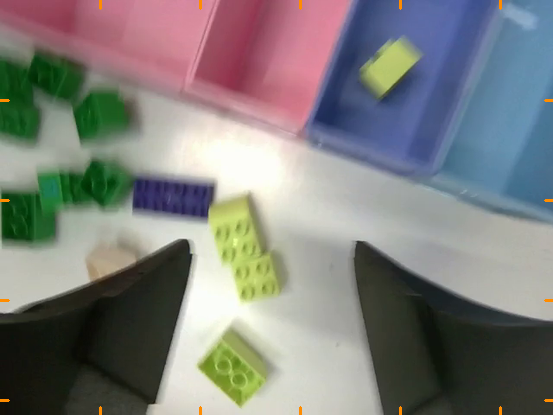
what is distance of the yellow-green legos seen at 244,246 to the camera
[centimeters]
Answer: 25.2 cm
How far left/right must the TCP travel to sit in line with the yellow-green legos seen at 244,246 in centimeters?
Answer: Left by 2.4 cm
